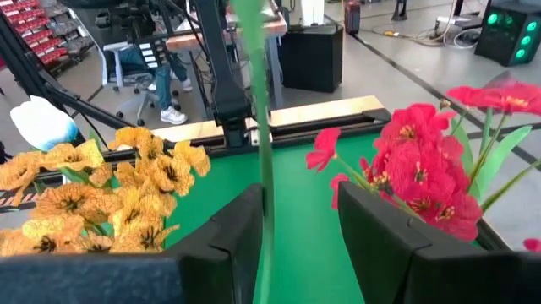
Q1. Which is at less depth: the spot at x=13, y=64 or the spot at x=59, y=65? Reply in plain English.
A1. The spot at x=13, y=64 is closer.

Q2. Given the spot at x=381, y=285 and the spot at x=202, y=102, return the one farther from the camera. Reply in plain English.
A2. It's the spot at x=202, y=102.

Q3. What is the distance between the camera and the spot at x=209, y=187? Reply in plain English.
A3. Close to 0.59 m.

